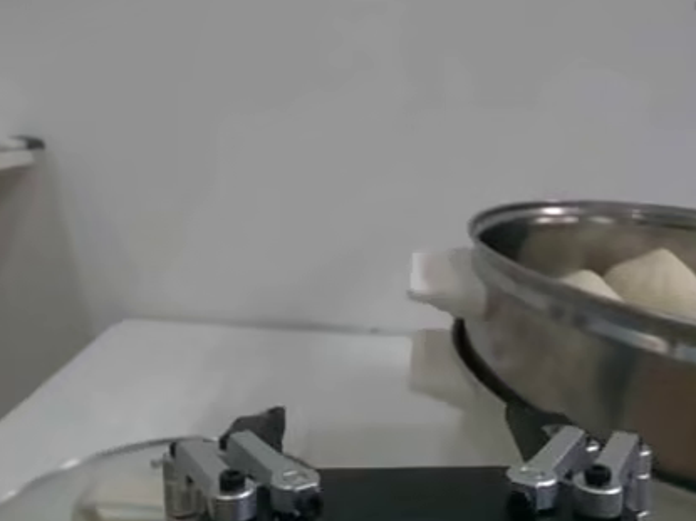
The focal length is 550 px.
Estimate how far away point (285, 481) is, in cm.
15.2
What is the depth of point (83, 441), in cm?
47.3
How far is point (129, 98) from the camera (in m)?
0.632
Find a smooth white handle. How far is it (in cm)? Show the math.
Location: (448, 287)
Opposite edges: (410, 283), (482, 283)
Apparent size = 482 - 410 = 72 px
Real size ≈ 4.2 cm
Depth = focal length · real size / apparent size = 550 · 4.2 / 72 = 32.1 cm
